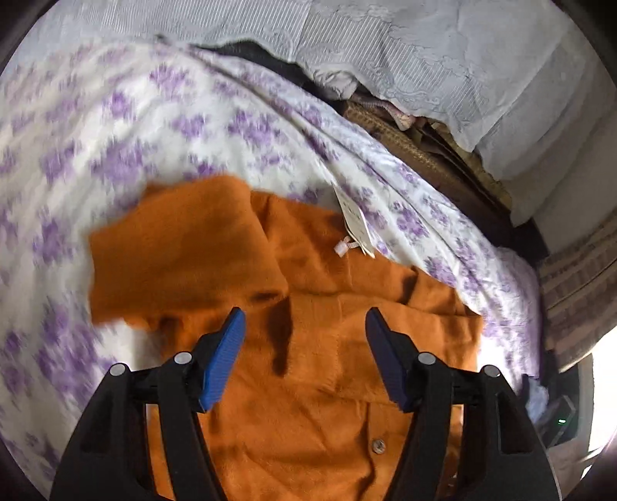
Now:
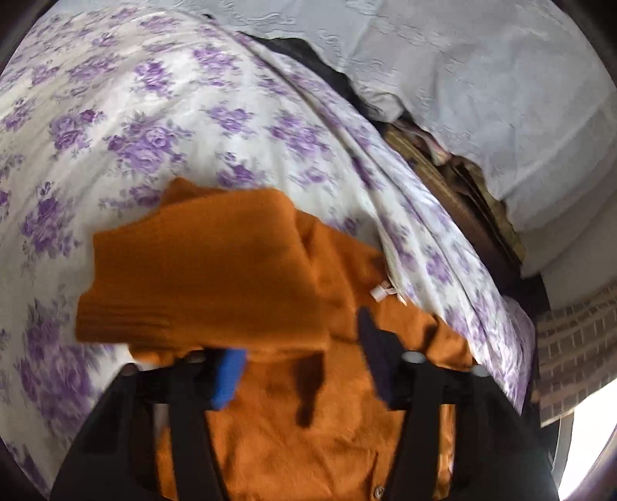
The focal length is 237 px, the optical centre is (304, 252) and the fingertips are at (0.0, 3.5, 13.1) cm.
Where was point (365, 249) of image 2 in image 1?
[323, 212]
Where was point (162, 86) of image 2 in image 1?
[127, 111]
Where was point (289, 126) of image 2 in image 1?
[243, 121]
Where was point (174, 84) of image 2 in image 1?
[137, 108]
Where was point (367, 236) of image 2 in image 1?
[327, 202]
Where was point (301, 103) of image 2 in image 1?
[252, 98]
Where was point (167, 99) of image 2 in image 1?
[133, 122]
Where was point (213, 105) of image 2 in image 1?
[173, 118]
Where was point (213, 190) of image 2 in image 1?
[180, 186]
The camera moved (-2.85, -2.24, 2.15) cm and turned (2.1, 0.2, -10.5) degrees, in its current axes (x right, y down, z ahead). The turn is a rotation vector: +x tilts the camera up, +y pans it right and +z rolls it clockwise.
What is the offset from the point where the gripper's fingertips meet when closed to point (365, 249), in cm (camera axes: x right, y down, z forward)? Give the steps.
Match in image 1: (323, 212)
Lens distortion: small
With the camera's turn undone = (323, 212) rotated by (-2.1, -0.2, 10.5) degrees = (328, 225)
Parallax in x = 328 − 365 = -37 px
Pixels from centre = 328 − 304 = 24 px
Depth = (focal length × move right − pixels from centre × move ahead) / parallax = (237 × (-2.85) − 24 × 2.15) / (-37) = (-675.45 − 51.6) / (-37) = -727.05 / (-37) = 19.6 cm
Right of the camera = (x − centre x) × depth / focal length = (365 − 304) × 19.6 / 237 = 5.0 cm
Down from the camera = (y − centre y) × depth / focal length = (249 − 252) × 19.6 / 237 = -0.2 cm
From the fingertips = (right, down, depth) − fingertips = (5.0, -0.2, 19.6) − (0.0, 3.5, 13.1) = (5.0, -3.7, 6.5) cm
Between the fingers? no
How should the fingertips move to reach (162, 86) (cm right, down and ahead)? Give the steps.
Match in image 1: (127, 111)
Lens distortion: too large to triangulate
Estimated depth ≈ 15.4 cm
Right of the camera ≈ -13.7 cm
Down from the camera ≈ -16.0 cm
From the fingertips = (right, down, depth) − fingertips = (-13.7, -16.0, 15.4) − (0.0, 3.5, 13.1) = (-13.7, -19.5, 2.3) cm
Between the fingers? no
